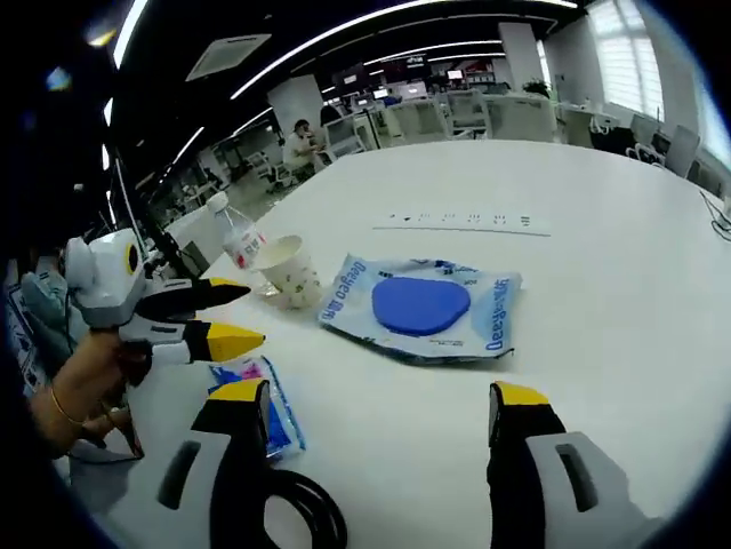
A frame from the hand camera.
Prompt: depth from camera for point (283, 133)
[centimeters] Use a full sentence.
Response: The distance between the camera and point (283, 133) comes out to 456.1 centimeters.

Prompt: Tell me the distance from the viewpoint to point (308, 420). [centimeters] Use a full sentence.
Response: Seen from the camera, point (308, 420) lies at a depth of 19.7 centimeters.

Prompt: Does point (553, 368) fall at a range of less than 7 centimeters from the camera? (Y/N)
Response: N

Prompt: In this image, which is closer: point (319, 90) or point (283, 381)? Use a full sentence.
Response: For point (319, 90) versus point (283, 381), closer to the camera is point (283, 381).

